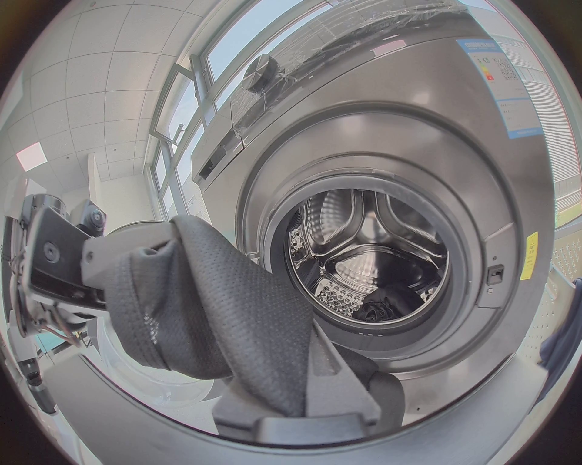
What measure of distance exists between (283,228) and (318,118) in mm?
175

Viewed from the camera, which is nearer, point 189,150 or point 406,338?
point 406,338

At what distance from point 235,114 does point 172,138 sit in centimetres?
298.1

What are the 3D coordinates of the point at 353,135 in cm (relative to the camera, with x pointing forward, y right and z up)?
(14.5, 6.6, 10.3)

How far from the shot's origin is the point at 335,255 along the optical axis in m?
0.54

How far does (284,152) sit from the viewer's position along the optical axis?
19.9 centimetres

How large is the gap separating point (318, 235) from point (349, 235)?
12.0 cm

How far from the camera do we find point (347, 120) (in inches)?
5.53

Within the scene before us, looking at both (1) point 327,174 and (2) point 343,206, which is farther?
(2) point 343,206

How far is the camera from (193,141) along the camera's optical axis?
162.8cm

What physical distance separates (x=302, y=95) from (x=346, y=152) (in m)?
0.09

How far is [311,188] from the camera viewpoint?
0.19 meters

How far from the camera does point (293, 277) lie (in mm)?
352

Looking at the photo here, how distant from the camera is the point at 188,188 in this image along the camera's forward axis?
2.02 meters

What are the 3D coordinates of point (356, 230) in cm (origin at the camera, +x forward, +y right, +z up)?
(45.3, 19.5, 0.7)

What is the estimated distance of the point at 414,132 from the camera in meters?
0.11

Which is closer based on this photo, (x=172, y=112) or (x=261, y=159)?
(x=261, y=159)

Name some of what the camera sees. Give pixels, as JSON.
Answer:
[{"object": "cloth", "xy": [243, 314]}]
